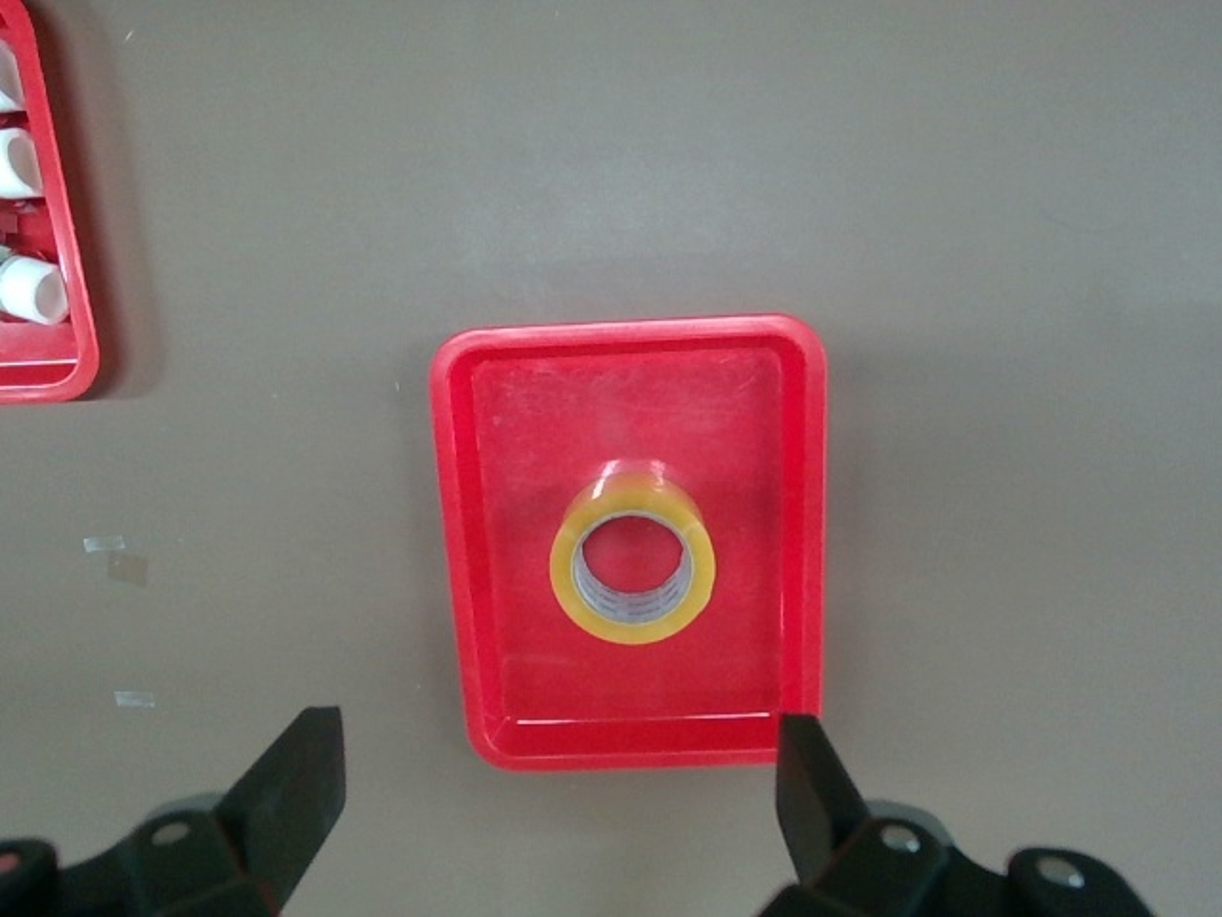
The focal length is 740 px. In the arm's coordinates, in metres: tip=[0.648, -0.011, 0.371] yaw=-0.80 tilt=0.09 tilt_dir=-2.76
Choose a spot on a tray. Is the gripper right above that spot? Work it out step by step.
Tray: pixel (516, 440)
Going straight down, the gripper lands at: (612, 443)
Error right in the image: about -0.069 m
Error up in the image: about 0.003 m
Image right, in the arm's axes = (cos(yaw), sin(yaw)) = (cos(-0.80), sin(-0.80)) = (0.697, -0.717)
Image up, in the arm's axes = (-sin(yaw), cos(yaw)) = (0.717, 0.697)
Move = error right * image right + error up * image up = -0.069 * (0.697, -0.717) + 0.003 * (0.717, 0.697) = (-0.046, 0.052) m
Goal = tip + move = (0.648, -0.011) + (-0.046, 0.052) = (0.602, 0.041) m
Length of the move = sqrt((-0.046)^2 + 0.052^2) = 0.069 m
Lined up (within 0.02 m)? 0.069 >= 0.02, so no
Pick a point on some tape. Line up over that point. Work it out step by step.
Tape: pixel (566, 575)
Going straight down, the gripper lands at: (612, 443)
Error right in the image: about -0.031 m
Error up in the image: about -0.082 m
Image right, in the arm's axes = (cos(yaw), sin(yaw)) = (cos(-0.80), sin(-0.80)) = (0.697, -0.717)
Image up, in the arm's axes = (-sin(yaw), cos(yaw)) = (0.717, 0.697)
Move = error right * image right + error up * image up = -0.031 * (0.697, -0.717) + (-0.082) * (0.717, 0.697) = (-0.080, -0.035) m
Goal = tip + move = (0.648, -0.011) + (-0.080, -0.035) = (0.568, -0.046) m
Length of the move = sqrt((-0.080)^2 + (-0.035)^2) = 0.087 m
Lined up before the move (within 0.02 m)? 0.087 >= 0.02, so no
